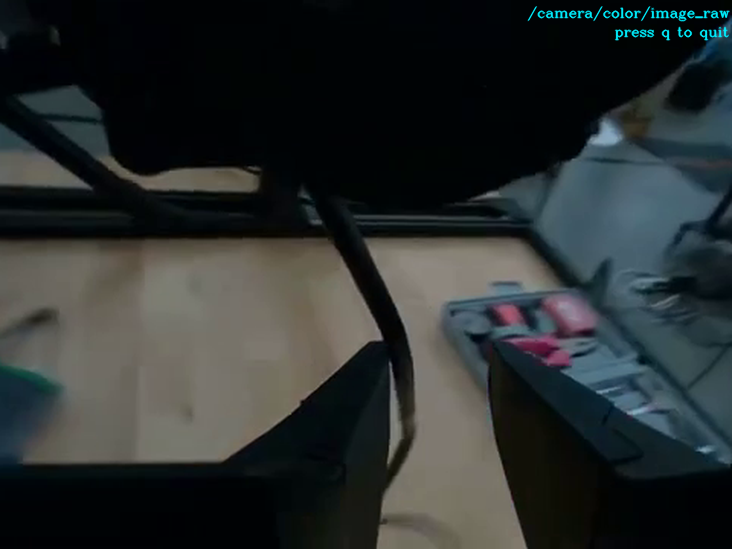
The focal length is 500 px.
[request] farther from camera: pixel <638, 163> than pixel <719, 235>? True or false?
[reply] True
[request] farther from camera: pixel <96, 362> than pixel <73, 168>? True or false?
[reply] False
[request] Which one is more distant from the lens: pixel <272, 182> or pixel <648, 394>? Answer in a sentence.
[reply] Between pixel <272, 182> and pixel <648, 394>, the one lying at greater depth is pixel <272, 182>.
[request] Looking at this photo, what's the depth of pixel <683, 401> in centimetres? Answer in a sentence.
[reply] Pixel <683, 401> is at a depth of 48.9 cm.
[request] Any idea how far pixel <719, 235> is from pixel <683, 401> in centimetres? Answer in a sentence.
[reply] The distance separating pixel <719, 235> and pixel <683, 401> is roughly 261.9 cm.
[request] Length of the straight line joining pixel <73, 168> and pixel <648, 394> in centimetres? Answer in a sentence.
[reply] The segment joining pixel <73, 168> and pixel <648, 394> has a length of 61.7 cm.
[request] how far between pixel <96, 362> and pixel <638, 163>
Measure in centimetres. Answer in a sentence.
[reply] The segment joining pixel <96, 362> and pixel <638, 163> has a length of 397.2 cm.
